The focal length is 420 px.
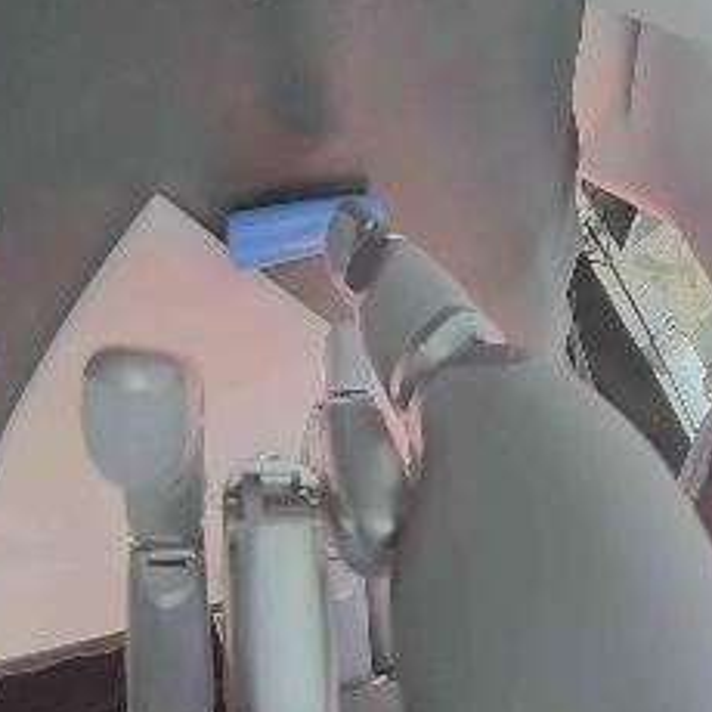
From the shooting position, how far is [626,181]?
0.901 ft

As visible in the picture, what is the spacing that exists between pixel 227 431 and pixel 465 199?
148mm

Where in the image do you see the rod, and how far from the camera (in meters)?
(298, 230), 0.130 meters

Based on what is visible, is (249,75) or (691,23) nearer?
(249,75)

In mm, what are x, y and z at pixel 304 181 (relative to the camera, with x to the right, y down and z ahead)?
(-17, -45, 132)

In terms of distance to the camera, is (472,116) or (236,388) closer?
(472,116)

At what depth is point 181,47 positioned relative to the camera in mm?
84

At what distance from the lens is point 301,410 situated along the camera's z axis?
0.232 metres

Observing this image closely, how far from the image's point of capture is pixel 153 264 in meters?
0.122

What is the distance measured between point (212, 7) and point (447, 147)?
0.096 m

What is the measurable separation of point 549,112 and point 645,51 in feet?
0.474

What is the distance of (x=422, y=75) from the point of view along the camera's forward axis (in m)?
0.122

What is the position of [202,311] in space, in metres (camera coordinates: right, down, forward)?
(-0.055, -0.014, 0.146)

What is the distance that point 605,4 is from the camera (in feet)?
0.548

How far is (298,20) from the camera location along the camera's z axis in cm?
9.3

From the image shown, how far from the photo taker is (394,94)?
12.3 cm

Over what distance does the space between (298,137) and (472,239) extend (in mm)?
114
